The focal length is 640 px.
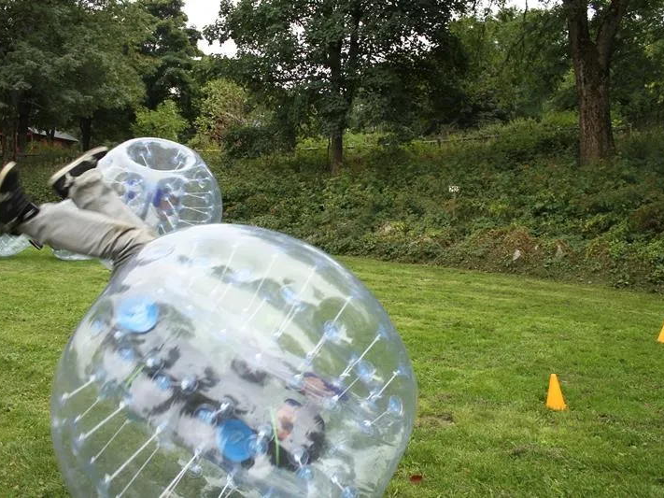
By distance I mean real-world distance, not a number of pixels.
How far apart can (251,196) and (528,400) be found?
59.6 ft

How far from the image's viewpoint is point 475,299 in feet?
35.4

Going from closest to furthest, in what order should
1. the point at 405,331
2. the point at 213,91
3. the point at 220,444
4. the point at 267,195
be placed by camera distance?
the point at 220,444 < the point at 405,331 < the point at 267,195 < the point at 213,91

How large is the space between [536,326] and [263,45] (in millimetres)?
16353

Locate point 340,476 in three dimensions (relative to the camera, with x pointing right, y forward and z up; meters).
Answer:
(0.03, 2.64, -0.93)

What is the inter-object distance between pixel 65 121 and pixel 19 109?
2462mm

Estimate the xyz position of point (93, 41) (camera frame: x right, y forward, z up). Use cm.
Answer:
(-1045, 2821, 910)

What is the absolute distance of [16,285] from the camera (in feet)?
34.9

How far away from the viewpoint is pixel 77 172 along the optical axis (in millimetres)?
4652

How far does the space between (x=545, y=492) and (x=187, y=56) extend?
1807 inches

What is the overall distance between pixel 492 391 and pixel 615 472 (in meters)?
1.61

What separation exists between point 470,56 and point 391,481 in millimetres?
20309

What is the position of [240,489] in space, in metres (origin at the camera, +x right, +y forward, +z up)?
(-0.35, 2.49, -0.93)

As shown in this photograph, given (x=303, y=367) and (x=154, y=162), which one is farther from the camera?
(x=154, y=162)

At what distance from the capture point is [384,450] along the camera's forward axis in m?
2.82

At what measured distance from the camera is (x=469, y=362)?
6823mm

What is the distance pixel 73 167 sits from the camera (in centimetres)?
466

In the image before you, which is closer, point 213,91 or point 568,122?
point 568,122

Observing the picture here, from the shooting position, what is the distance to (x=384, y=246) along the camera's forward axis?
55.8ft

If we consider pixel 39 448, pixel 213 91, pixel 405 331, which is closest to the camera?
pixel 39 448

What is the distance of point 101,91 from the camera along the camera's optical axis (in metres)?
28.2

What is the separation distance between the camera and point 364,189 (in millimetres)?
20877

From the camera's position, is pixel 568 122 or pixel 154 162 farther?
pixel 568 122
